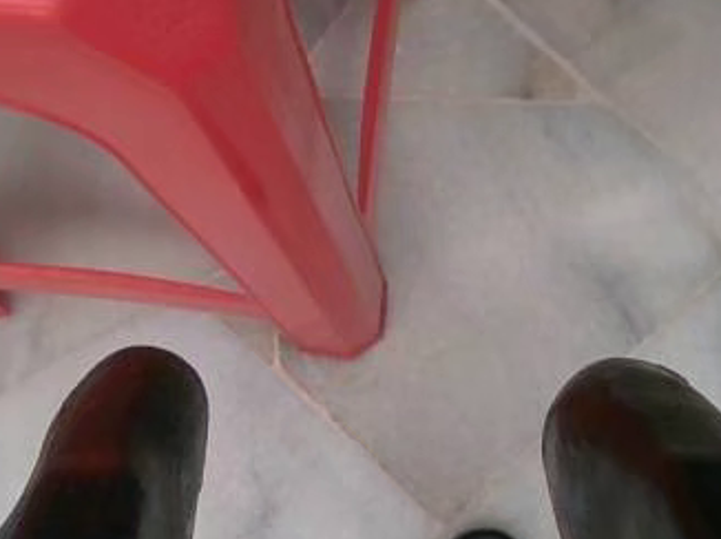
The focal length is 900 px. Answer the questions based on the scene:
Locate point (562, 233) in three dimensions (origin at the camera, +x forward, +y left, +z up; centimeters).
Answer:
(68.1, -14.9, 2.5)

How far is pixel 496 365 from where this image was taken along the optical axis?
2.171 feet

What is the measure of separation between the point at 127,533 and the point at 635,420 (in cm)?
5.0

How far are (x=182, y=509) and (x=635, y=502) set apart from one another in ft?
0.144

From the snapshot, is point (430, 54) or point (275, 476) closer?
point (275, 476)

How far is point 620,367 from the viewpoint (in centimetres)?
10.1

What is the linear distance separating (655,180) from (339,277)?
29.5 cm

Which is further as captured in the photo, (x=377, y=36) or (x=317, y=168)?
(x=377, y=36)

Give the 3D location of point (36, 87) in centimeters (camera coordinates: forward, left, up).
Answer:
(27.9, 10.0, 5.6)

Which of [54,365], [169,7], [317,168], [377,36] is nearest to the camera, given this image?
[169,7]

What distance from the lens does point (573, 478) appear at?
97mm

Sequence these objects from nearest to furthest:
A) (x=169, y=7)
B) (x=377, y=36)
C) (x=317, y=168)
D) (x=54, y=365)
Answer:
(x=169, y=7) → (x=317, y=168) → (x=377, y=36) → (x=54, y=365)

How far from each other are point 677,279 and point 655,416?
24.28 inches

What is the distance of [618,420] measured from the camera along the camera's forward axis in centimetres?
9.0

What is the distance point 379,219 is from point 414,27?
0.155 m

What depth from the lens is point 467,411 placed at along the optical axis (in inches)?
25.79

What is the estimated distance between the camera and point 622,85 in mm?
701

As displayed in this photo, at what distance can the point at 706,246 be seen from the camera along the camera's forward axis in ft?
2.208

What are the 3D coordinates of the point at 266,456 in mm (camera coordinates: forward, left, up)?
(656, 70, -140)

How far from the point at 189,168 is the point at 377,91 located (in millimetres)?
280

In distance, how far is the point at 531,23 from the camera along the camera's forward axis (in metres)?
0.716

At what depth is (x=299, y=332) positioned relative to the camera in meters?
0.597

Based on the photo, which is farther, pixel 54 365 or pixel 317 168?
pixel 54 365
